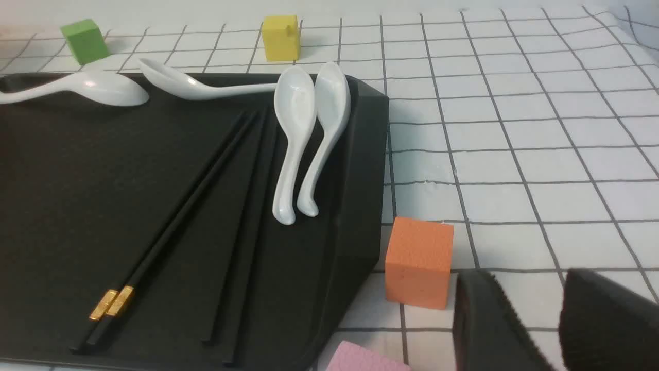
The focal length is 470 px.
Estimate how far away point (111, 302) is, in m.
0.277
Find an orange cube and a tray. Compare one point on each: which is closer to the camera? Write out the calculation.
Orange cube: at (417, 262), depth ≈ 24.2 cm
Tray: at (76, 181), depth ≈ 36.1 cm
Depths: 24.2 < 36.1
Answer: orange cube
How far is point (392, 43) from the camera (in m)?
0.500
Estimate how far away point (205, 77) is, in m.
0.451
